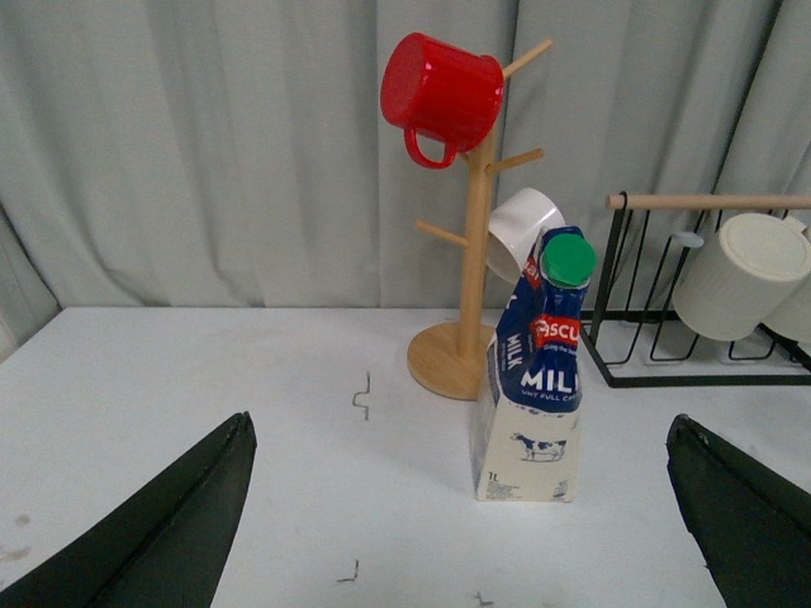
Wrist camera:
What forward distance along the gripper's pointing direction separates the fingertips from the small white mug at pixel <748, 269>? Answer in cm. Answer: 30.5
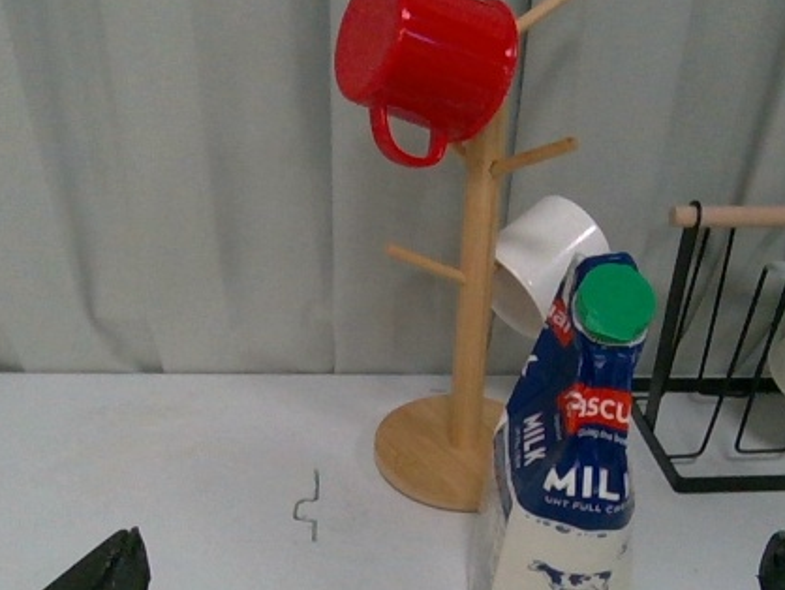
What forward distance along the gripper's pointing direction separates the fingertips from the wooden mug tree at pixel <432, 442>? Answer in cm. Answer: 36.6
